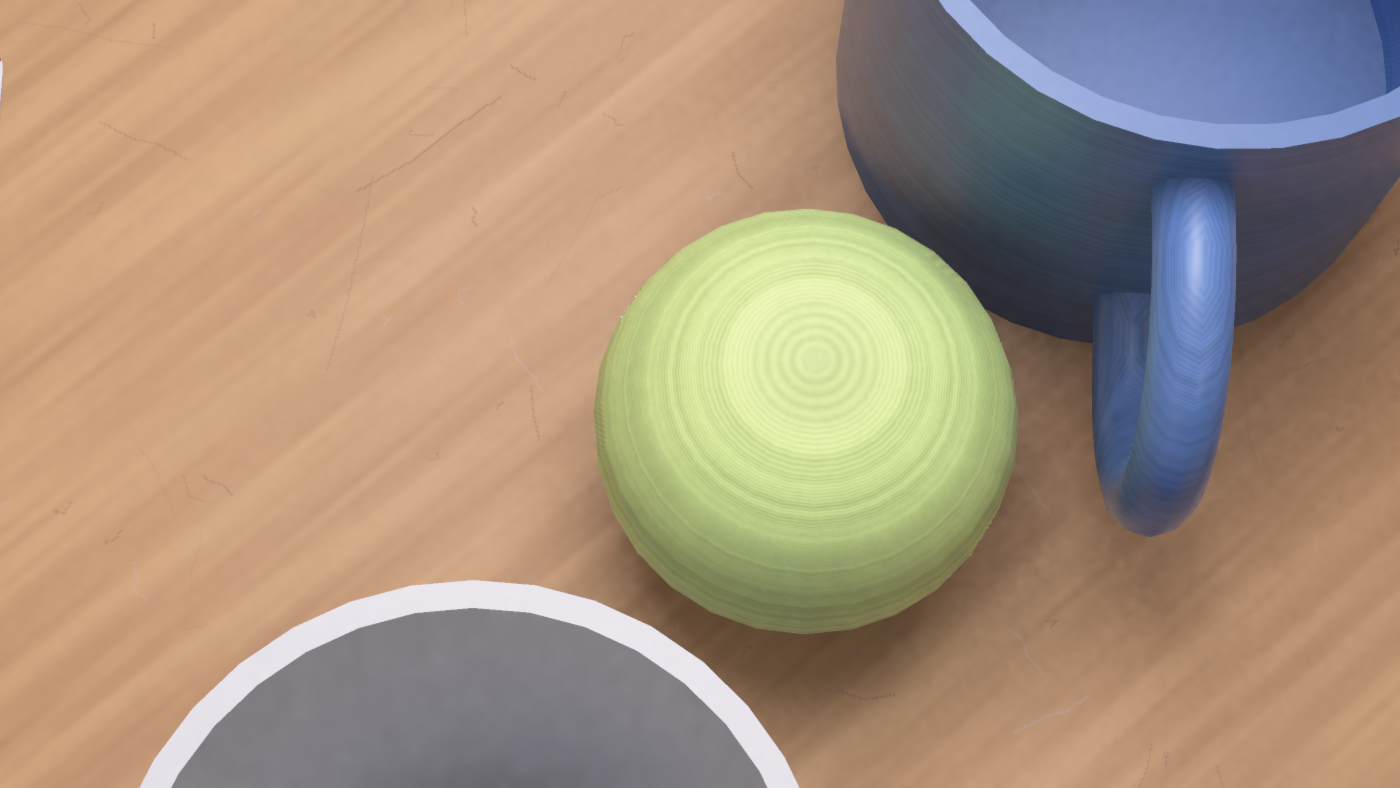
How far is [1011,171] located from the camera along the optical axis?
0.32 metres

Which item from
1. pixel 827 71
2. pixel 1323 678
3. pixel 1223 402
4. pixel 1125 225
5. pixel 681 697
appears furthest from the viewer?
pixel 827 71

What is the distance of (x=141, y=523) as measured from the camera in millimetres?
354

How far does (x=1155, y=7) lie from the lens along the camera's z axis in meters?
0.37

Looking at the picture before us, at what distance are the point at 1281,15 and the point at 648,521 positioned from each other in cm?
12.8

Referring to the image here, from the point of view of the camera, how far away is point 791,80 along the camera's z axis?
0.37m

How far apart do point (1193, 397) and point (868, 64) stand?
71 mm

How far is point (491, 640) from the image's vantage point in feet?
0.92

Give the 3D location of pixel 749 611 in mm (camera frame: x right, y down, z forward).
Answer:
(6, 27, 319)

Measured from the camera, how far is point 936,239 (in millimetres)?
353

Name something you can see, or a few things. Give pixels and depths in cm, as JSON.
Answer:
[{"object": "ball", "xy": [805, 421], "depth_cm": 30.3}]

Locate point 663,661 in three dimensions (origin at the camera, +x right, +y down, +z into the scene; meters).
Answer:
(-0.004, 0.028, 0.271)

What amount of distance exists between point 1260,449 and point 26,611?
0.17 m

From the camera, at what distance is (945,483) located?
310 mm

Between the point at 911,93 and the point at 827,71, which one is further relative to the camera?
the point at 827,71

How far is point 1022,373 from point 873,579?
60mm

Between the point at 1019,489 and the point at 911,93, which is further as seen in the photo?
the point at 1019,489

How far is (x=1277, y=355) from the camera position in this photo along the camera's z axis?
362 mm
